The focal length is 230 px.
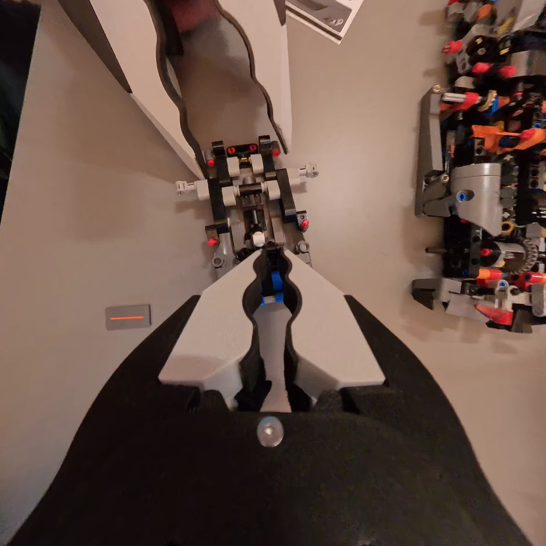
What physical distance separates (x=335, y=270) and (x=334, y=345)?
0.120 m

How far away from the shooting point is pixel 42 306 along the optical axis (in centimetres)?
17.3

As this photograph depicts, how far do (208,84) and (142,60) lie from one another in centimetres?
7.6

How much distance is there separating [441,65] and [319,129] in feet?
0.393

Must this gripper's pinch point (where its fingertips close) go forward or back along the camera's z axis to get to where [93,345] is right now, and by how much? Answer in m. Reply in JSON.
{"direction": "forward", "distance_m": 0.022}

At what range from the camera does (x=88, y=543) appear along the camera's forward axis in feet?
0.118

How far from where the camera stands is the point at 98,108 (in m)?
0.178

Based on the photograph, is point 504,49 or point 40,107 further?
point 40,107

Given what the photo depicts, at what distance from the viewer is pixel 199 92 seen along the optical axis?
0.183 m

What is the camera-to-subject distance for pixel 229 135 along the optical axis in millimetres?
184

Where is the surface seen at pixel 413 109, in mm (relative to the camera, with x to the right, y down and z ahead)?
(117, -137, 192)

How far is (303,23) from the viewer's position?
188mm

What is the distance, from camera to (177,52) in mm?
179

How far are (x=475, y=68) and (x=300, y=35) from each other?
5.23 inches

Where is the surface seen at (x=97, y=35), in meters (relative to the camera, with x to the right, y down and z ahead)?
(-0.086, -0.117, 0.112)

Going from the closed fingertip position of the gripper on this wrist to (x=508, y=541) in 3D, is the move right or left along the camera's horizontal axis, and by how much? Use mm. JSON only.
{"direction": "right", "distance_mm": 40}

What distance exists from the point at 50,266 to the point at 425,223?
0.981 feet

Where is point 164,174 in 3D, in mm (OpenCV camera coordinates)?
(-86, -78, 180)

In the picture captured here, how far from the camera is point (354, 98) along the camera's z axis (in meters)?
0.190

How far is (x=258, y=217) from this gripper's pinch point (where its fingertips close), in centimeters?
3.5

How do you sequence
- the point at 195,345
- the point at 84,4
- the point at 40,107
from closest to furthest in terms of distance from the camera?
1. the point at 195,345
2. the point at 84,4
3. the point at 40,107

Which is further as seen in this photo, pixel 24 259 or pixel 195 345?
pixel 24 259

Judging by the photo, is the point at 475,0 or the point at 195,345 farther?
the point at 475,0

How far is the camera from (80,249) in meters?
0.176

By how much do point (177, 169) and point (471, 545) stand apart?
0.718 feet

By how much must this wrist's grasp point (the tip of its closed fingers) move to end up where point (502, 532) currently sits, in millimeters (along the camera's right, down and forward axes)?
(39, 60, -112)

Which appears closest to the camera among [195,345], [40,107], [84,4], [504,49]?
[195,345]
